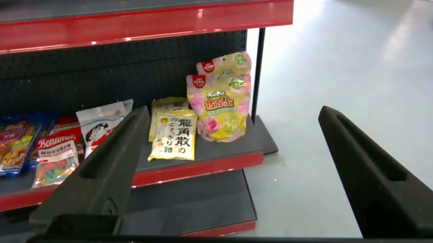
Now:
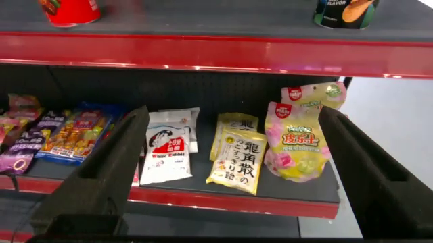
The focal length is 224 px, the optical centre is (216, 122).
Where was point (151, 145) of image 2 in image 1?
[88, 140]
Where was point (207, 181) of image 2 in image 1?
[149, 159]
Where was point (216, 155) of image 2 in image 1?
[153, 136]
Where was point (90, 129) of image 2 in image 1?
[19, 140]
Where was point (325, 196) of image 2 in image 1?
[251, 147]
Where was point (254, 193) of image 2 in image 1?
[192, 159]
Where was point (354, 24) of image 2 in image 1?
out of view
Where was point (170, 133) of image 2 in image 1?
[105, 125]
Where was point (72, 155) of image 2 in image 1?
[1, 169]
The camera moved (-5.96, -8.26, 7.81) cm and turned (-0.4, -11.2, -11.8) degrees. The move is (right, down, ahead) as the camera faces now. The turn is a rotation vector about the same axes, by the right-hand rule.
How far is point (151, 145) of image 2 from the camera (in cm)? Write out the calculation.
In image 1: (88, 140)
Lens distortion: small
Corrected for the turn = (88, 140) rotated by (0.4, 11.2, 11.8) degrees = (140, 117)
Parallax in y = 117 - 145 = -28 px
Pixels from centre = 117 - 122 = -5 px
Depth = (focal length × move down - pixels from centre × move ahead) / parallax = (224 × (-8.26) - (-5) × 7.81) / (-28) = (-1850.24 - (-39.05)) / (-28) = -1811.19 / (-28) = 64.7 cm
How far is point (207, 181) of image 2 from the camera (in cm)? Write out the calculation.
In image 1: (149, 159)
Lens distortion: small
Corrected for the turn = (149, 159) rotated by (0.4, 11.2, 11.8) degrees = (189, 146)
Parallax in y = 146 - 181 = -35 px
Pixels from centre = 146 - 122 = 24 px
Depth = (focal length × move down - pixels from centre × move ahead) / parallax = (224 × (-8.26) - 24 × 7.81) / (-35) = (-1850.24 - 187.44) / (-35) = -2037.68 / (-35) = 58.2 cm
